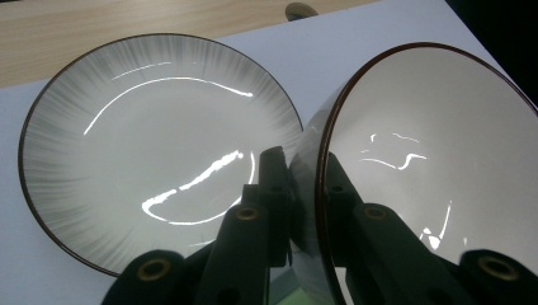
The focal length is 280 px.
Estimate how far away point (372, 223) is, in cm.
6.4
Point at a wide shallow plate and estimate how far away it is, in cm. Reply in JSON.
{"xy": [155, 118], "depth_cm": 20.9}
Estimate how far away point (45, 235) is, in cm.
16.7
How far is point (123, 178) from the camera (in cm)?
18.8
